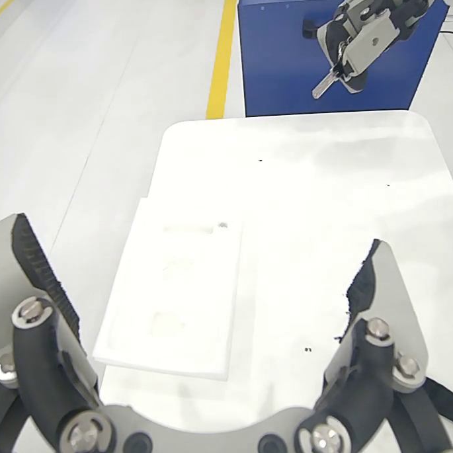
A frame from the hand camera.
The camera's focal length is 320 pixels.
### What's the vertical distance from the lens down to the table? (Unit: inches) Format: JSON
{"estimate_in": 19.7}

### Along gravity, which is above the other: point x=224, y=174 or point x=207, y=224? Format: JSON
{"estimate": "point x=207, y=224"}

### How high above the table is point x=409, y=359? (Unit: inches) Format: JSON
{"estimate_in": 16.1}

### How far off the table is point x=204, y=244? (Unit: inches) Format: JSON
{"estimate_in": 1.2}

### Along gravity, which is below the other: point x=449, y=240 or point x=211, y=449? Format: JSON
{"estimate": "point x=449, y=240"}

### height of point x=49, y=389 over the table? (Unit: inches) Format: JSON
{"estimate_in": 16.9}

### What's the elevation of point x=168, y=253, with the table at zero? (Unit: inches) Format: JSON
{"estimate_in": 1.2}

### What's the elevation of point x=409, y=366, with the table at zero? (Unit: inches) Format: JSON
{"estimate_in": 16.1}

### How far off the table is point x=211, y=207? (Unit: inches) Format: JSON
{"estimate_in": 1.2}

